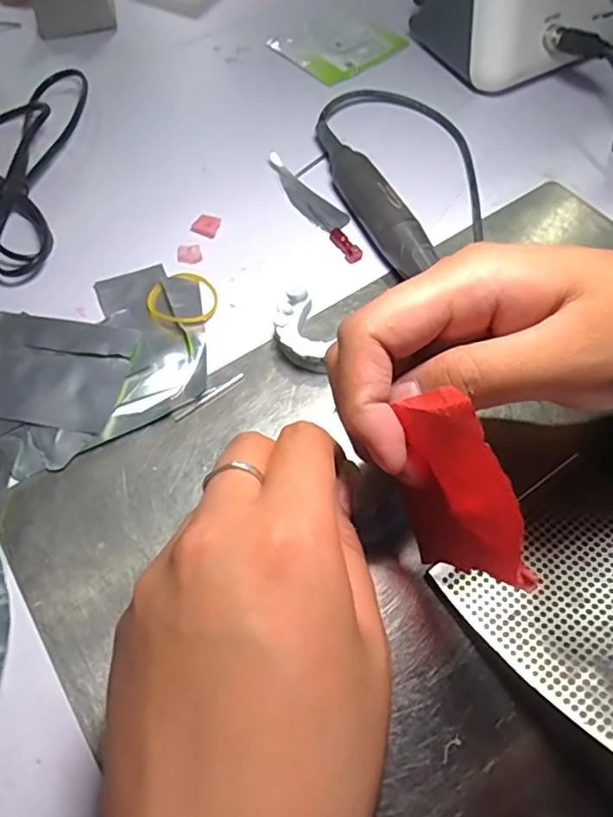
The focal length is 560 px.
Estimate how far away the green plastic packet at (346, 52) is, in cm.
47.0
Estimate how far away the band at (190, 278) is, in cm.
33.1
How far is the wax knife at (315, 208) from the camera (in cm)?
36.9
